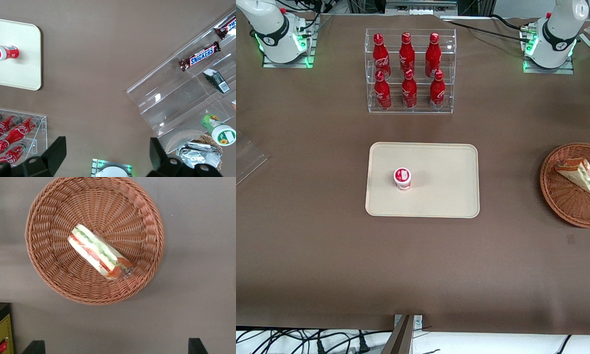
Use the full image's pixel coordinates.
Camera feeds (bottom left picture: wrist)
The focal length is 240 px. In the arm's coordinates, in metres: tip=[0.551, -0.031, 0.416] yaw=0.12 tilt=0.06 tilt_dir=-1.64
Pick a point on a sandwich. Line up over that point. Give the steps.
Sandwich: at (98, 252)
Going straight down, the gripper lands at: (128, 236)
Error right in the picture ≈ -0.057 m
Error up in the picture ≈ -0.016 m
Picture right, in the arm's axes = (cos(yaw), sin(yaw)) = (cos(0.12), sin(0.12)) = (0.993, 0.120)
Picture up, in the arm's axes = (-sin(yaw), cos(yaw)) = (-0.120, 0.993)
Move = error right × picture right + error up × picture up = -0.057 × (0.993, 0.120) + (-0.016) × (-0.120, 0.993) = (-0.055, -0.023) m
Goal = tip + move = (0.551, -0.031) + (-0.055, -0.023) = (0.496, -0.054) m
Distance to move = √((-0.055)² + (-0.023)²) = 0.060 m
Lined up already (within 0.02 m)? 0.060 ≥ 0.02, so no
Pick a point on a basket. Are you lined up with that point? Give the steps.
Basket: at (56, 212)
Going straight down, the gripper lands at: (128, 236)
Error right in the picture ≈ -0.161 m
Error up in the picture ≈ 0.057 m
Picture right, in the arm's axes = (cos(yaw), sin(yaw)) = (cos(0.12), sin(0.12)) = (0.993, 0.120)
Picture up, in the arm's axes = (-sin(yaw), cos(yaw)) = (-0.120, 0.993)
Move = error right × picture right + error up × picture up = -0.161 × (0.993, 0.120) + 0.057 × (-0.120, 0.993) = (-0.167, 0.037) m
Goal = tip + move = (0.551, -0.031) + (-0.167, 0.037) = (0.384, 0.006) m
Distance to move = √((-0.167)² + 0.037²) = 0.171 m
Lined up (within 0.02 m)? 0.171 ≥ 0.02, so no
